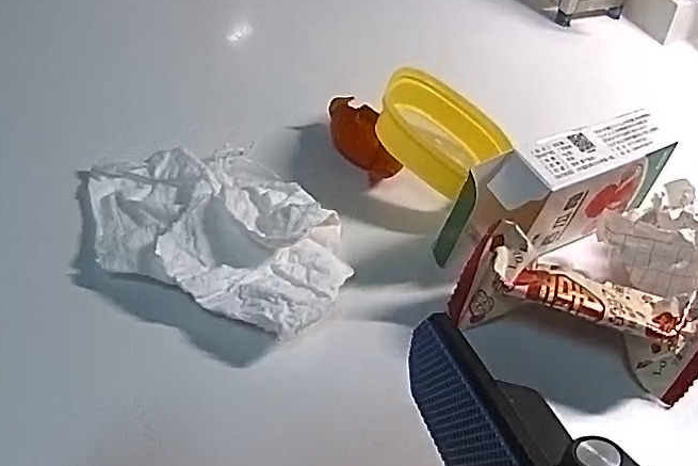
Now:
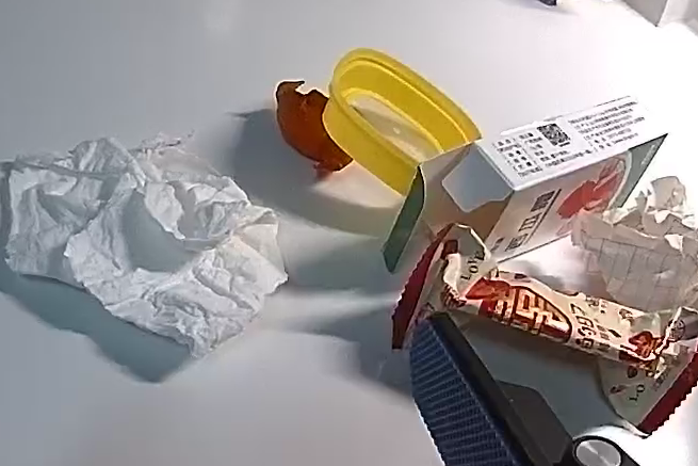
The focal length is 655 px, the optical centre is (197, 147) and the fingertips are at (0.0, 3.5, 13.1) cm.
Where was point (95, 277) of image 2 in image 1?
[184, 273]
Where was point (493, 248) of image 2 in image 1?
[533, 243]
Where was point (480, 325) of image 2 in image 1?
[526, 308]
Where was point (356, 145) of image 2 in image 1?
[408, 153]
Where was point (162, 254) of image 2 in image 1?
[243, 252]
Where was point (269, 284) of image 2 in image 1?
[339, 277]
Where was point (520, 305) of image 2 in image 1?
[560, 290]
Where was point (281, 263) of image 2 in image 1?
[347, 260]
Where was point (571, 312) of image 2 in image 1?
[603, 296]
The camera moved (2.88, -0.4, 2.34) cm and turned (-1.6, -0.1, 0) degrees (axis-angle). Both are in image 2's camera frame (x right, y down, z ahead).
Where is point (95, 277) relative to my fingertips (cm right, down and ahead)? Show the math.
In image 1: (184, 273)
Lens distortion: small
Corrected for the turn = (184, 273) rotated by (1.6, 0.1, 0) degrees = (185, 254)
Disparity in x = 185 - 95 = 90 px
Pixels from centre = 185 - 197 = -12 px
Depth = (focal length × move right - pixels from centre × move ahead) / disparity = (655 × 2.88 - (-12) × 2.34) / 90 = (1886.4 - (-28.08)) / 90 = 1914.48 / 90 = 21.3 cm
Right of the camera = (x - centre x) × depth / focal length = (95 - 197) × 21.3 / 655 = -3.3 cm
Down from the camera = (y - centre y) × depth / focal length = (277 - 147) × 21.3 / 655 = 4.2 cm
Offset = (right, down, depth) - fingertips = (-3.3, 4.2, 21.3) - (0.0, 3.5, 13.1) = (-3.3, 0.7, 8.2) cm
Between the fingers? no
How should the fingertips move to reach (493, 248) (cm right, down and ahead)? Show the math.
In image 1: (533, 243)
Lens distortion: too large to triangulate
Depth by eye ≈ 21.7 cm
Right of the camera ≈ 10.7 cm
Down from the camera ≈ 3.7 cm
Offset = (right, down, depth) - fingertips = (10.7, 3.7, 21.7) - (0.0, 3.5, 13.1) = (10.7, 0.2, 8.6) cm
Between the fingers? no
